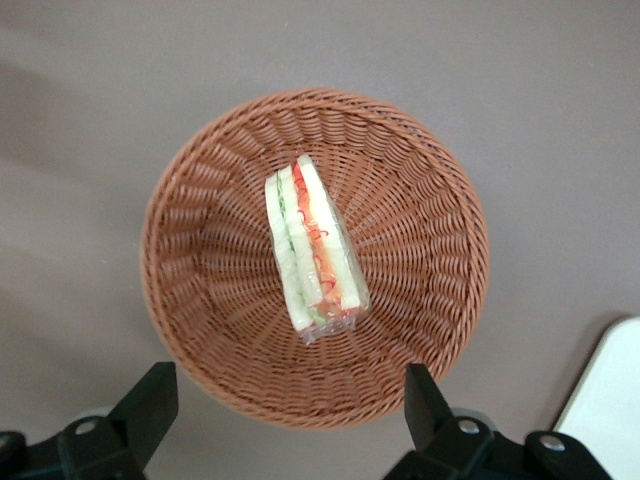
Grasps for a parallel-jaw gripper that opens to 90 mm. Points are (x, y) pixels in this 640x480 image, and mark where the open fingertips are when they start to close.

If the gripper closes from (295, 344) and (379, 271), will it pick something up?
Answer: Yes

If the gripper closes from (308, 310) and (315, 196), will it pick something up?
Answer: No

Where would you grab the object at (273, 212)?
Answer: [[261, 279], [364, 228]]

